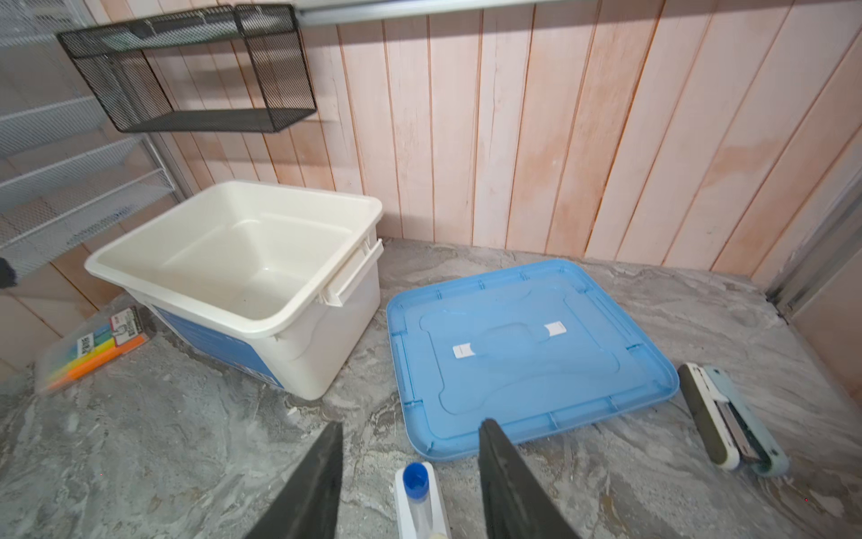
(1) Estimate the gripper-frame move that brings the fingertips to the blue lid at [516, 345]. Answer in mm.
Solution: 154 mm to the right; 198 mm down; 266 mm forward
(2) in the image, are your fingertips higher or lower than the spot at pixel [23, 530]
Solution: higher
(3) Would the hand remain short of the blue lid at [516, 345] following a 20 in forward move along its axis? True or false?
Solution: false
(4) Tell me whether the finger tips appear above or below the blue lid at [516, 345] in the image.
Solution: below
